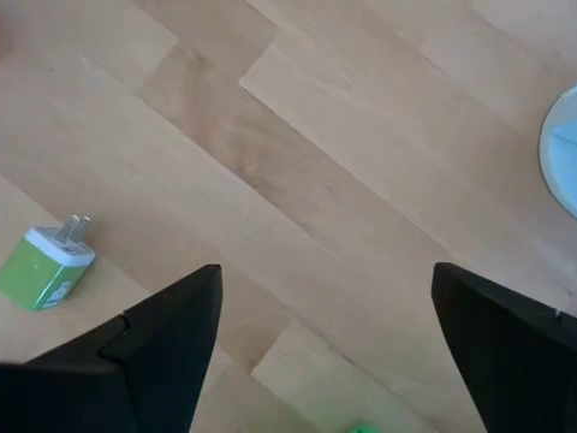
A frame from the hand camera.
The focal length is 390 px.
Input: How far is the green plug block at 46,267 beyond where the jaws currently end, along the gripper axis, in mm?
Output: 96 mm
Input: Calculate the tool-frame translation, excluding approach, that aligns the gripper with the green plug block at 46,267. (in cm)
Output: left by 15.0 cm, then down by 4.7 cm
